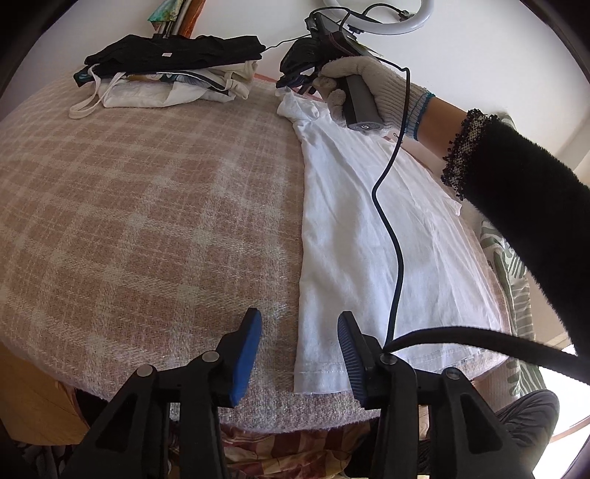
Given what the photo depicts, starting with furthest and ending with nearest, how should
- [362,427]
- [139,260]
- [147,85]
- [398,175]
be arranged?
[362,427] → [398,175] → [147,85] → [139,260]

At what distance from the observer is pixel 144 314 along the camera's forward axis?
0.097 metres

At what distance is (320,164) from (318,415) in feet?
0.768

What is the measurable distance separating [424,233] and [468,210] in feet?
1.544

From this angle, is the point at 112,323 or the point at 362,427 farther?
the point at 362,427

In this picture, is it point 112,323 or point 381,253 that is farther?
point 381,253

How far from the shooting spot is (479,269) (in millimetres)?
346

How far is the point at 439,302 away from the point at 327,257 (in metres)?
0.147

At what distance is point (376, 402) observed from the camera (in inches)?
2.43

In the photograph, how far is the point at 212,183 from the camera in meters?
0.162

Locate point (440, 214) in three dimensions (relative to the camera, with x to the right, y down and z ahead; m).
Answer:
(0.271, -0.074, 0.363)

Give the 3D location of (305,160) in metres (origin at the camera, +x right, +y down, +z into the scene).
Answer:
(0.010, -0.103, 0.236)

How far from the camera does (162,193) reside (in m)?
0.139

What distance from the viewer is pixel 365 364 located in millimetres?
75

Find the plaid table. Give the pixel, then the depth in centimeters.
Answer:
[148,206], 12.8 centimeters

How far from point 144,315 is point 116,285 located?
0.025m

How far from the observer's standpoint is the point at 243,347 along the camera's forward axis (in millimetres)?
84

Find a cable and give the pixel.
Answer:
[384,217]

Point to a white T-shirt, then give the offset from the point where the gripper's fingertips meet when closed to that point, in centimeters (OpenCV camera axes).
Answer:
(372, 236), offset (7.2, -5.1, 7.6)

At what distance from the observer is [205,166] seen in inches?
6.69
